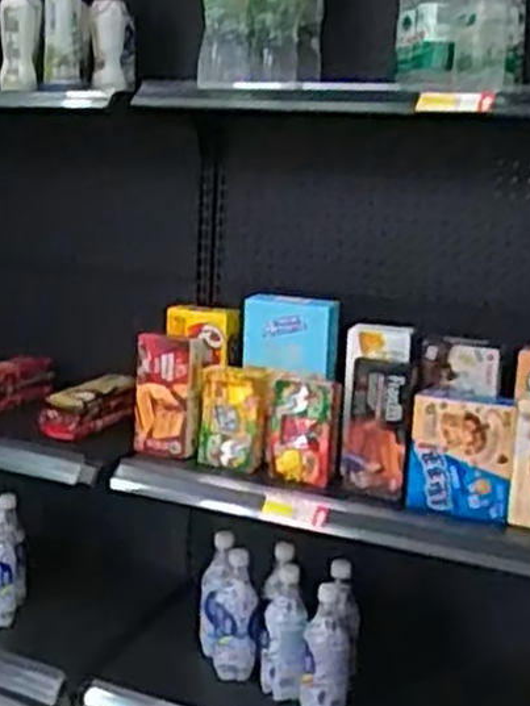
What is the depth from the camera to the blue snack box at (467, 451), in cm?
135.4
